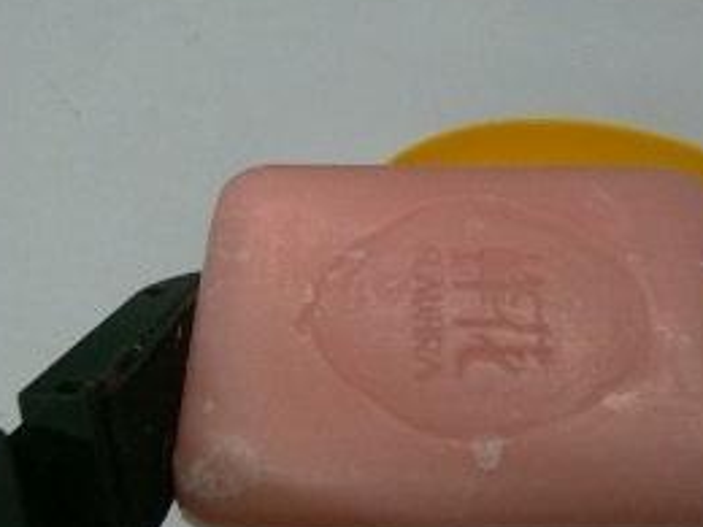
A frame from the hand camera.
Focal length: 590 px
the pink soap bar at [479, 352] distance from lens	7.4 centimeters
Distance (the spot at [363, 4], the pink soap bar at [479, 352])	28.1 centimeters
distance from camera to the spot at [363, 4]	31.3 centimeters
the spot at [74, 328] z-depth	25.0 centimeters
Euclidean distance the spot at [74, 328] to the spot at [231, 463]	20.4 centimeters
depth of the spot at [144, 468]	7.5 centimeters
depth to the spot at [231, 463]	7.1 centimeters
